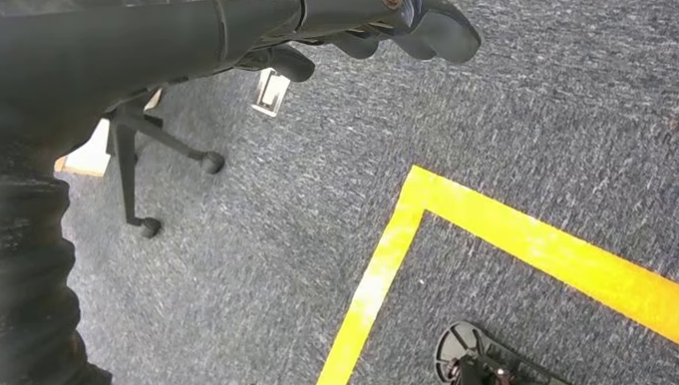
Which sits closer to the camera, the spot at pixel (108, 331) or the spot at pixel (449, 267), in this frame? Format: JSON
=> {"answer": "spot at pixel (449, 267)"}
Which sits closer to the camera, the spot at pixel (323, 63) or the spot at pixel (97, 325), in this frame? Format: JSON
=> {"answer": "spot at pixel (323, 63)"}
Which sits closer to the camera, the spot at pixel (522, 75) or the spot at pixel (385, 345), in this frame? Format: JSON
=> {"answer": "spot at pixel (522, 75)"}
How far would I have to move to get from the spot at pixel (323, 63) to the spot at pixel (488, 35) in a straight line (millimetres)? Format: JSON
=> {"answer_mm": 413}
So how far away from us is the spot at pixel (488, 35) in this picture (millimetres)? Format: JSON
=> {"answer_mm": 701}
